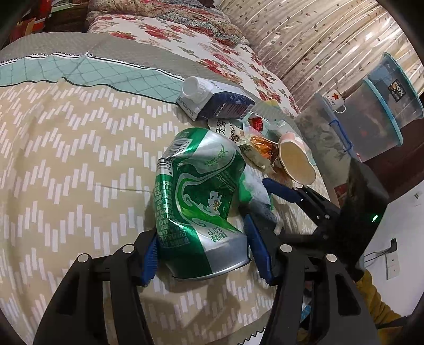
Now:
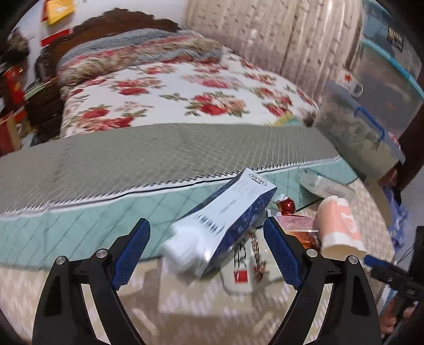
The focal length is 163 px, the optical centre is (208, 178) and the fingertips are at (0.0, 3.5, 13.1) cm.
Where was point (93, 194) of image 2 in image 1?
[127, 62]
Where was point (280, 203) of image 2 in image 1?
[252, 120]
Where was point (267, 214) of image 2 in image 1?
[242, 124]
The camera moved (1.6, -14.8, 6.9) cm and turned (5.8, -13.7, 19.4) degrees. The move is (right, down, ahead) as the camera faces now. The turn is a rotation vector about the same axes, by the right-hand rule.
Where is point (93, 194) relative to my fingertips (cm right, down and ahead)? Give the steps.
Match in image 1: (127, 62)
Lens distortion: too large to triangulate
Depth by eye ≈ 17.8 cm
Right of the camera ≈ -15.2 cm
Down from the camera ≈ 2.1 cm
Offset = (right, down, depth) - fingertips = (-15.2, 2.1, 17.8) - (0.0, 3.5, 13.1) = (-15.2, -1.4, 4.7) cm
Would closing now pinch that exact spot? no
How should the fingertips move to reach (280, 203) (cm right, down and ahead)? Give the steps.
Match in image 1: (252, 120)
Lens distortion: too large to triangulate
Depth by eye ≈ 19.8 cm
Right of the camera ≈ 9.6 cm
Down from the camera ≈ 3.3 cm
Offset = (right, down, depth) - fingertips = (9.6, 3.3, 19.8) - (0.0, 3.5, 13.1) = (9.6, -0.2, 6.7) cm
Would closing now pinch that exact spot? no
